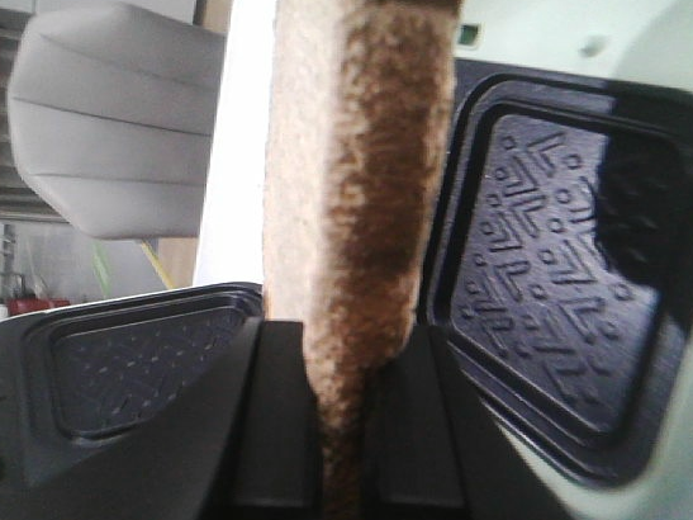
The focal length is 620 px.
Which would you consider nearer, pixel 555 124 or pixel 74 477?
pixel 74 477

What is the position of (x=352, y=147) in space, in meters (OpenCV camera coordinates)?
(0.001, -0.014, 0.079)

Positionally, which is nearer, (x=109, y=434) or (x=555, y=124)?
(x=555, y=124)

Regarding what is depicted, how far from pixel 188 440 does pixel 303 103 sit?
0.057 m

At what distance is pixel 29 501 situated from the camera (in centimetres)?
6.7

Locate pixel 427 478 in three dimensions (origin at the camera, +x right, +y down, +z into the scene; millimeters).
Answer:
(10, 26, 77)

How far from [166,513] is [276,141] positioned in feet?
0.341

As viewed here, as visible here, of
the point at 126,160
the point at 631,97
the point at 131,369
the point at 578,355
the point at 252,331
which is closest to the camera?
the point at 252,331

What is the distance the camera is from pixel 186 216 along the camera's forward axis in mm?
1404

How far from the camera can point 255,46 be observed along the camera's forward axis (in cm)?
63.1

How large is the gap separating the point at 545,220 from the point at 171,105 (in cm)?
125.1

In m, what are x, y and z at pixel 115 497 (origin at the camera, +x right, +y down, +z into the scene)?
(-0.024, 0.025, 0.068)

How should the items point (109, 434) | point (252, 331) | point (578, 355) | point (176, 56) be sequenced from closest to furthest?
point (252, 331), point (578, 355), point (109, 434), point (176, 56)

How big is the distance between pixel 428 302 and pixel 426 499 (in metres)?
0.225

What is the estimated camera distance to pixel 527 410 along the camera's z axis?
246mm

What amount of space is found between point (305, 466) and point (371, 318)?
22 millimetres

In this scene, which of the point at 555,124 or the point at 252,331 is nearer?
the point at 252,331

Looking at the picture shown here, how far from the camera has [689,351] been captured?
0.191 meters

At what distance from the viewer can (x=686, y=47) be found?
192mm

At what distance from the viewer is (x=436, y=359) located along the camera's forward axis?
4.00 inches

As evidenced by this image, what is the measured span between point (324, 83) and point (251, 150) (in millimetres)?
564

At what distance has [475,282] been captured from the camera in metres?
0.272

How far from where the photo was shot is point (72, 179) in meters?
1.332
